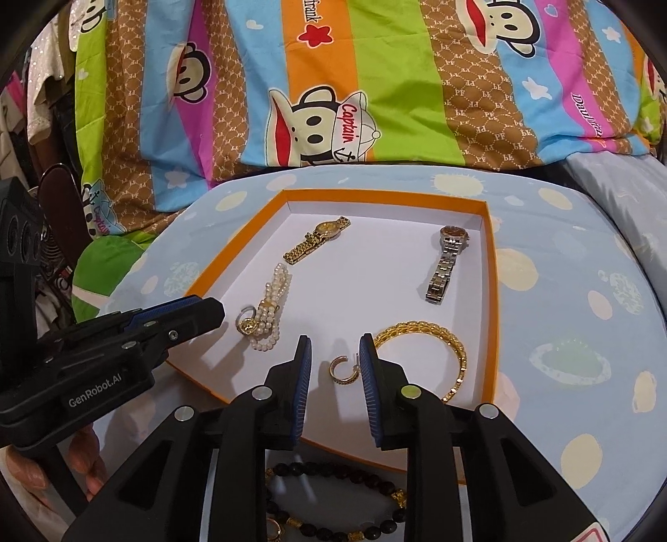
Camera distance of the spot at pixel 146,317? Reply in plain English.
From the lens, the spot at pixel 146,317 is about 109 mm away.
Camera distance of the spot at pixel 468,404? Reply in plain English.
From the lens, the spot at pixel 468,404 is about 114 mm away.
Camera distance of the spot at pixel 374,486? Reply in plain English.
From the lens, the spot at pixel 374,486 is about 95 mm away.
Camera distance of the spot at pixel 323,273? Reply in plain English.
From the lens, the spot at pixel 323,273 is about 206 mm away.
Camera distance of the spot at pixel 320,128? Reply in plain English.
From the lens, the spot at pixel 320,128 is about 395 mm away.
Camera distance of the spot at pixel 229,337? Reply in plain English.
From the lens, the spot at pixel 229,337 is about 179 mm away.
